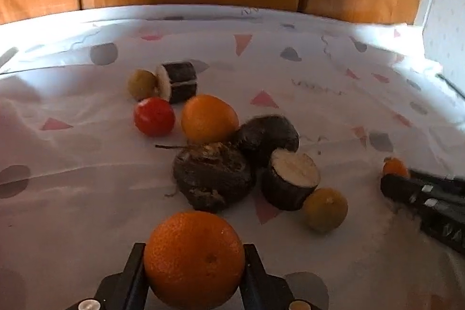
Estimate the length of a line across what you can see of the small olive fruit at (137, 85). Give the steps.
Actual span ≈ 2.7 cm
Edge pixels: (127, 88), (157, 80)
Apparent span = √((157 - 127)² + (88 - 80)²) = 31 px
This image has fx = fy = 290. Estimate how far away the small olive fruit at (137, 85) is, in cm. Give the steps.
Distance = focal length · actual span / apparent span = 290 · 2.7 / 31 = 25.3 cm
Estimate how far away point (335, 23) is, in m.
0.467
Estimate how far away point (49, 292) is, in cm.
11.8
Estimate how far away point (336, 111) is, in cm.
26.5
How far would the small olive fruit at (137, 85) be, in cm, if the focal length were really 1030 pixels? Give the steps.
Distance = focal length · actual span / apparent span = 1030 · 2.7 / 31 = 89.7 cm
